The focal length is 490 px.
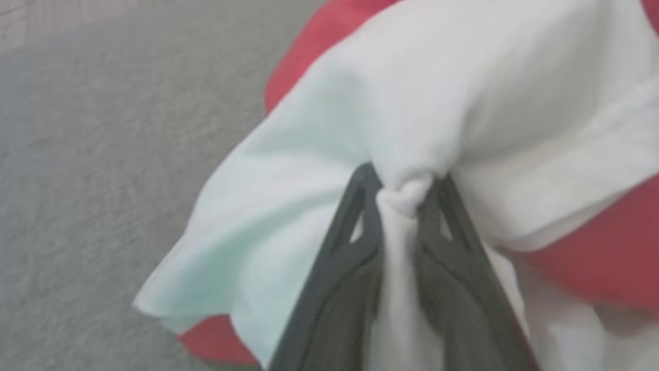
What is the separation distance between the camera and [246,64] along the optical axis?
0.22m

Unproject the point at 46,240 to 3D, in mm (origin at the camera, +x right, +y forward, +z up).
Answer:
(-93, 179, -18)

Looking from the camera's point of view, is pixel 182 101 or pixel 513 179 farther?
pixel 182 101

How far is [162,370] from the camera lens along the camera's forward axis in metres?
0.15

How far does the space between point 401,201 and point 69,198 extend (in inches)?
5.74

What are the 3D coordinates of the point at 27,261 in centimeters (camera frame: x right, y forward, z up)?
(-9.7, 17.5, -2.4)

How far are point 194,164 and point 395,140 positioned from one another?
114 millimetres

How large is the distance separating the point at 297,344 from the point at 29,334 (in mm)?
128

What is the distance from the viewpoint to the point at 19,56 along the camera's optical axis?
25.6 centimetres

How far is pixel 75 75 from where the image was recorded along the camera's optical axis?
0.772 ft

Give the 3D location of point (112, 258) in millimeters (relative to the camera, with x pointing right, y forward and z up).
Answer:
(-69, 171, -23)

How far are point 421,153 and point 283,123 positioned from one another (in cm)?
4.0

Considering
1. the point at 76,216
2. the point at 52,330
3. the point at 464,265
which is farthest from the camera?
the point at 76,216

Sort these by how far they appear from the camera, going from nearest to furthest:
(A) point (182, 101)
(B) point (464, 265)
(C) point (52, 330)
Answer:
(B) point (464, 265), (C) point (52, 330), (A) point (182, 101)

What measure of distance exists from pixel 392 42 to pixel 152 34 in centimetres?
18.6

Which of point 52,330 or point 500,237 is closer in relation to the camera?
point 500,237

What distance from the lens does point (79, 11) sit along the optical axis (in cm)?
89.2

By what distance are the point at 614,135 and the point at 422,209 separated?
0.151ft

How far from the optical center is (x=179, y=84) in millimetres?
218

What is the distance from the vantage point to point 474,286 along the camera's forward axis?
0.07m

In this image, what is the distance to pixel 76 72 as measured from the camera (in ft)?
0.78

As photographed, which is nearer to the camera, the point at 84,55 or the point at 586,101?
the point at 586,101

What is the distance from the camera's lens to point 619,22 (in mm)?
95
